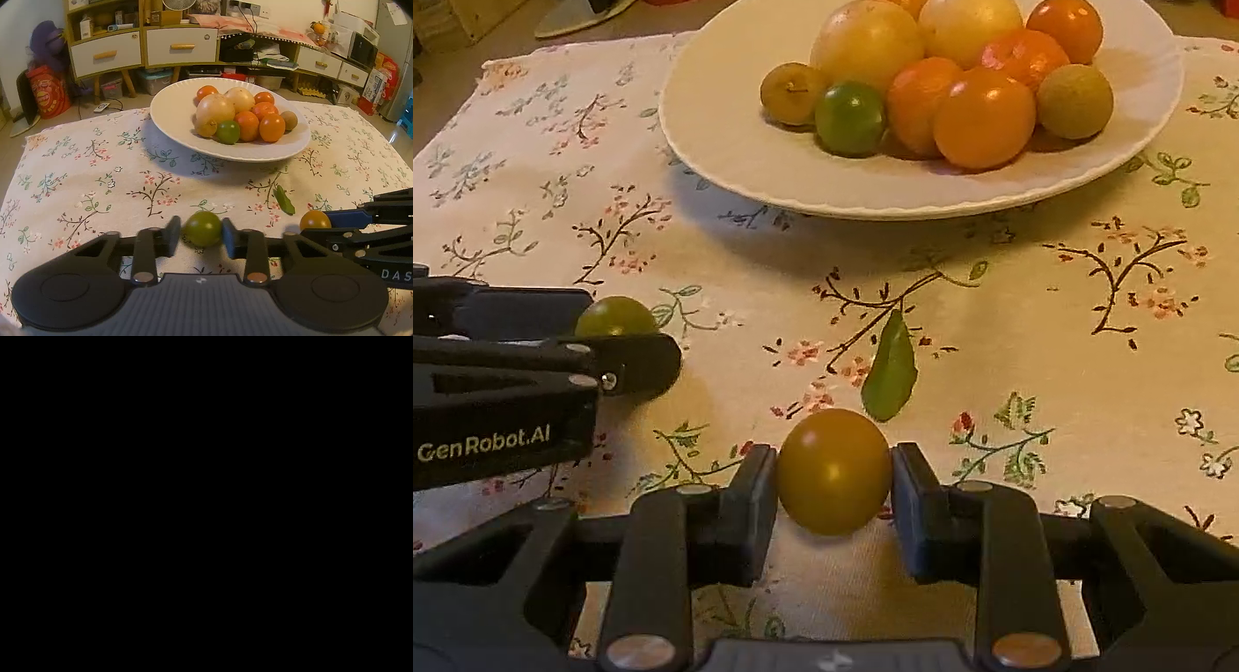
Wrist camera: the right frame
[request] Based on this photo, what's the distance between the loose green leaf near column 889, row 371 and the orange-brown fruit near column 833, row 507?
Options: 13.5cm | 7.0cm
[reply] 7.0cm
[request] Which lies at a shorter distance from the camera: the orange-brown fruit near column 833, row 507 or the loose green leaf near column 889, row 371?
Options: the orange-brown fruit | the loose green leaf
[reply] the orange-brown fruit
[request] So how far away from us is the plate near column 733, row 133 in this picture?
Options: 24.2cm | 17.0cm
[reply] 24.2cm
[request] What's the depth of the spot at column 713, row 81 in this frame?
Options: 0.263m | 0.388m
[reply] 0.263m
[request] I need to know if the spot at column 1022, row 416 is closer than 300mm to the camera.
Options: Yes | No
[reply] Yes
